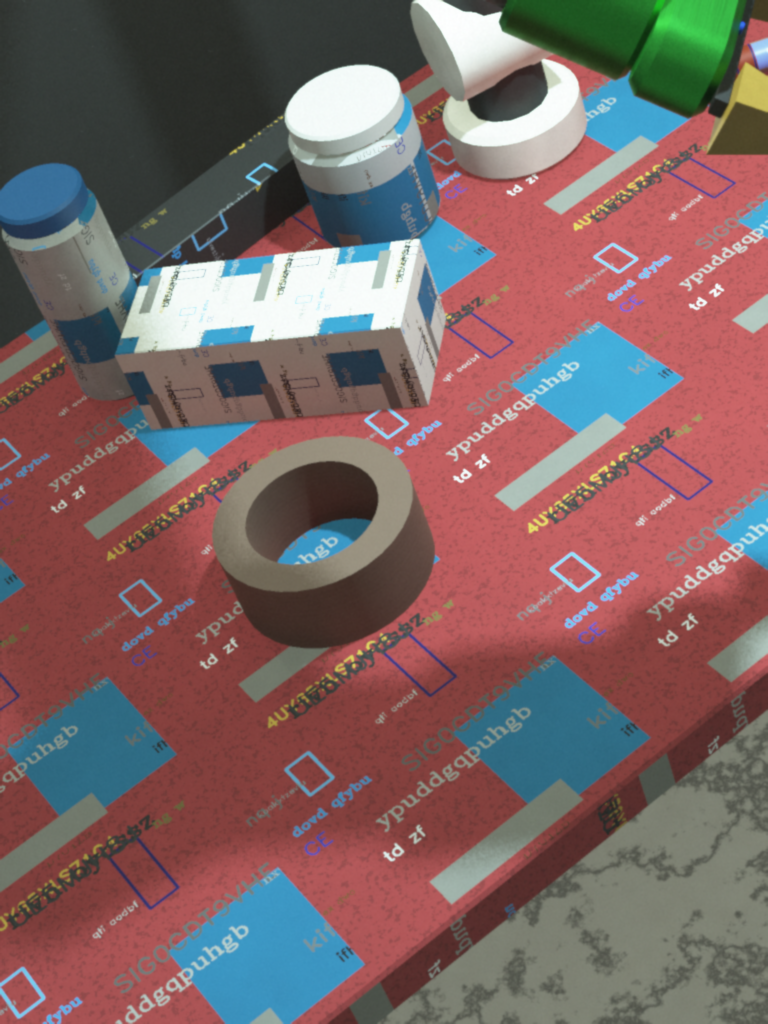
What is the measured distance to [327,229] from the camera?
1.38 meters

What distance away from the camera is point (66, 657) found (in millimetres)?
1205

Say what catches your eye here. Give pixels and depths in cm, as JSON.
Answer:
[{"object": "jar", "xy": [361, 158], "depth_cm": 131.9}]

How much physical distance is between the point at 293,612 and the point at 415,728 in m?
0.09

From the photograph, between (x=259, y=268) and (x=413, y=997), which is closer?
(x=259, y=268)

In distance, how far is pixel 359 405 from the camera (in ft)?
4.18

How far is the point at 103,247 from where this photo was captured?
1.28 m

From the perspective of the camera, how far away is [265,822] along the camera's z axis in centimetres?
108.6

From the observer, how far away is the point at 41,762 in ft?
3.79

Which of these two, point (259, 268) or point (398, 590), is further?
point (259, 268)

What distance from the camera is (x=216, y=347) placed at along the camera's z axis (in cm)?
125.7

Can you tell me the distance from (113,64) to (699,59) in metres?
0.95

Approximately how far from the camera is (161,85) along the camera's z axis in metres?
1.74

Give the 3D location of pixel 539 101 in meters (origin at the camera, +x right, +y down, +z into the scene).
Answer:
(0.101, -0.266, 1.379)

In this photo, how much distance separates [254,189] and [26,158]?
36.6cm

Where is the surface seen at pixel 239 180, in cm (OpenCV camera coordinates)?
(-9.6, -21.9, 141.0)

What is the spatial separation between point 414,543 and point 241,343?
18.4 centimetres

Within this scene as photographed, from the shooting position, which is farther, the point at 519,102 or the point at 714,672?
the point at 519,102
